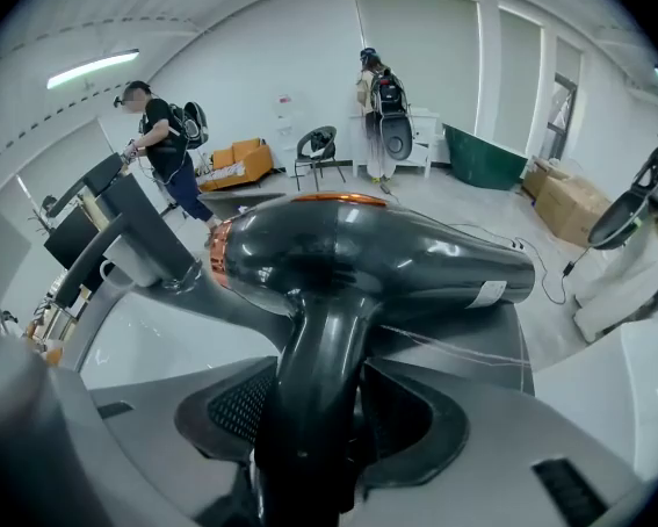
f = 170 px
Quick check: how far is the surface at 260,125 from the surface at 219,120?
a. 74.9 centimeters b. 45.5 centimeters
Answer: a
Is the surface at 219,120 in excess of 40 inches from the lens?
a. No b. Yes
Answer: b
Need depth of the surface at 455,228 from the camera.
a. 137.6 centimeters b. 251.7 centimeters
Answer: a
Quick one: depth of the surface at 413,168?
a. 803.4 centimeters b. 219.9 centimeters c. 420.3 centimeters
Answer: b
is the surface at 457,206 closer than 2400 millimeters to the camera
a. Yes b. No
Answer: a
